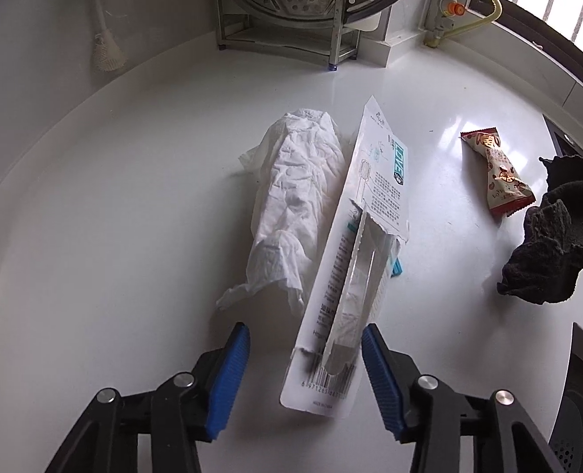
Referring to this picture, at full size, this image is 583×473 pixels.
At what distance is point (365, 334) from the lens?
104mm

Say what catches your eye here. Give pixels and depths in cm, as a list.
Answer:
- snack wrapper (500,172): 18.9 cm
- metal rack (288,43): 32.9 cm
- glossy white counter (128,212): 18.9 cm
- toothbrush package (353,265): 12.3 cm
- crumpled tissue (293,194): 12.8 cm

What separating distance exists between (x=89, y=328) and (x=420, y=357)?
0.212 meters

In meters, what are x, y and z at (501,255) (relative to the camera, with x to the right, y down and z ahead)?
(0.169, 0.011, 0.171)

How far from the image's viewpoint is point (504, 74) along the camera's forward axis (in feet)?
1.342

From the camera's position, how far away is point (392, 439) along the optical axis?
10.8cm

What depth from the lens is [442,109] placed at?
28.6cm

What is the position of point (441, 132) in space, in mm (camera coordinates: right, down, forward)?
(163, -120, 254)

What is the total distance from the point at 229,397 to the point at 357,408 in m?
0.078

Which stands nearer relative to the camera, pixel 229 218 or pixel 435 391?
pixel 435 391

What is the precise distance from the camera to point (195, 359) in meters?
0.134

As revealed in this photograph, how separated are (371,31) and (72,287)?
0.478m

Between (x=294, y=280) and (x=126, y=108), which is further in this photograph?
(x=126, y=108)

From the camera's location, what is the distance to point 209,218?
18.4 centimetres

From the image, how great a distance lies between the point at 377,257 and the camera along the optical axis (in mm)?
128

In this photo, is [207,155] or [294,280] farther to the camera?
[207,155]

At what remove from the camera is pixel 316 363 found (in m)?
0.105

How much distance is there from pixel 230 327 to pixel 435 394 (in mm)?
113
